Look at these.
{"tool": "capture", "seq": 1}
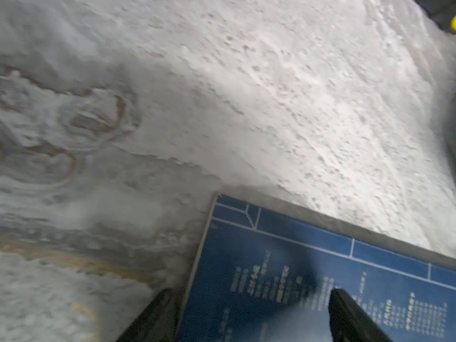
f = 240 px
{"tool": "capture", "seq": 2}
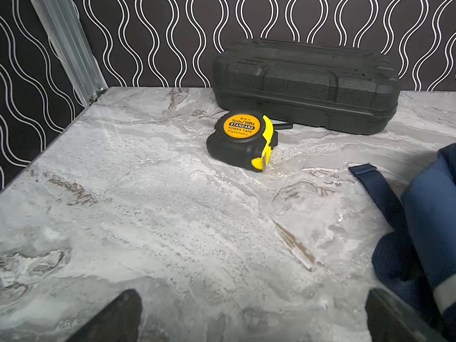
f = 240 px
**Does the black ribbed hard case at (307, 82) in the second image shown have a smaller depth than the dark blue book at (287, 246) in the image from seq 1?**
no

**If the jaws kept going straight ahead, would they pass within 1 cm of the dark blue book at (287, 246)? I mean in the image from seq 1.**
no

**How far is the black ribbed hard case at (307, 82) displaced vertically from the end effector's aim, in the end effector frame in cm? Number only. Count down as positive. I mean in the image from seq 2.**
-4.9

